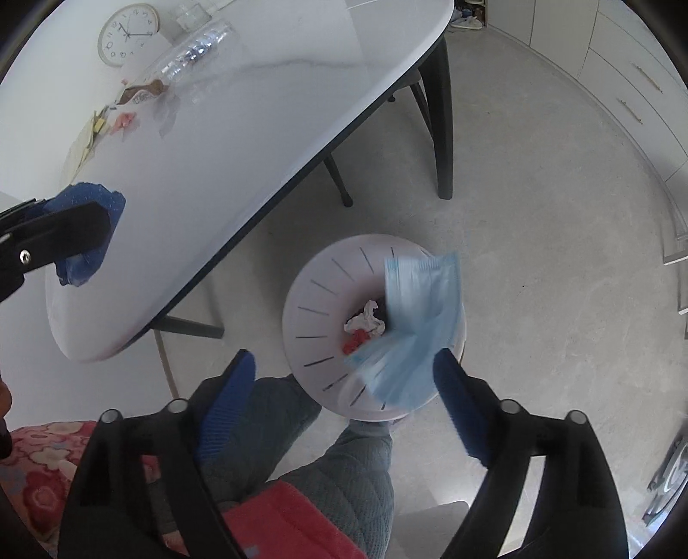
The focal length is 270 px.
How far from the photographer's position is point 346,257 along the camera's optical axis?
1.346ft

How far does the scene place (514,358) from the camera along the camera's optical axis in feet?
2.33

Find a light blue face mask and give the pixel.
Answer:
(412,326)

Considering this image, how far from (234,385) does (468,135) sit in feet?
3.88

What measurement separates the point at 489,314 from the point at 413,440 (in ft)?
1.60

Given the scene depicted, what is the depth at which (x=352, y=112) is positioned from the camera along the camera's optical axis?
0.15 m

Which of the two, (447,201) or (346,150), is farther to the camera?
(346,150)

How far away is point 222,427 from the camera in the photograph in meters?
0.08

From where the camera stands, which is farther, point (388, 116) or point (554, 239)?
point (388, 116)

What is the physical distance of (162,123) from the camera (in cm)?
23.7

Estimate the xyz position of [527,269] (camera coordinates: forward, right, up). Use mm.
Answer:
(748, 630, 46)

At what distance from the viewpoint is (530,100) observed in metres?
0.84

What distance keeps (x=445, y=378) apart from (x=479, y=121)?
122.7 centimetres

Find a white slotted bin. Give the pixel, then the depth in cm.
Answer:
(318, 310), 44.8 cm

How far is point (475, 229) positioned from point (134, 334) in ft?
3.08

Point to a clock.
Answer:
(127, 34)

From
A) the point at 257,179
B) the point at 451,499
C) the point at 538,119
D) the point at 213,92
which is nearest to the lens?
the point at 257,179

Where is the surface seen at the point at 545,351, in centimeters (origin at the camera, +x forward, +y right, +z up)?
(67.7, 68.1, -22.9)

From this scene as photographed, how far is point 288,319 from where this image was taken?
0.38m

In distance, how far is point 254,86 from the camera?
18.8 centimetres
